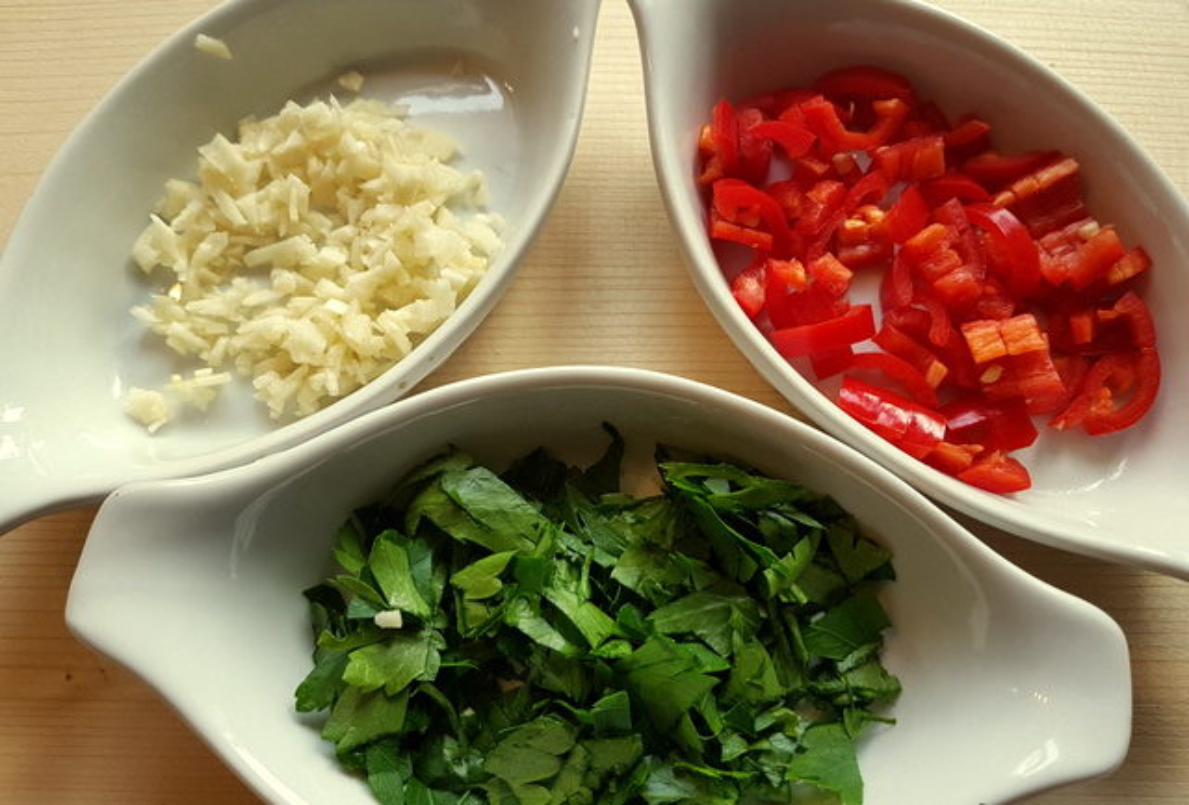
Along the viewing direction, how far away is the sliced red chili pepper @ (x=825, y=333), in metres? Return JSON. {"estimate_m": 0.24}
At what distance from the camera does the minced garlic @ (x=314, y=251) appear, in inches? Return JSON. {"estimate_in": 10}
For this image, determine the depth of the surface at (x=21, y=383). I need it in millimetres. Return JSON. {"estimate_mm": 233}
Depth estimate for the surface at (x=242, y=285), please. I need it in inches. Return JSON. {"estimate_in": 10}
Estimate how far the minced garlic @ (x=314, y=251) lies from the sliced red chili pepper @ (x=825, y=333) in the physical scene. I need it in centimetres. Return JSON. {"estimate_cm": 8}
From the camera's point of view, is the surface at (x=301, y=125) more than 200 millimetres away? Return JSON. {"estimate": true}
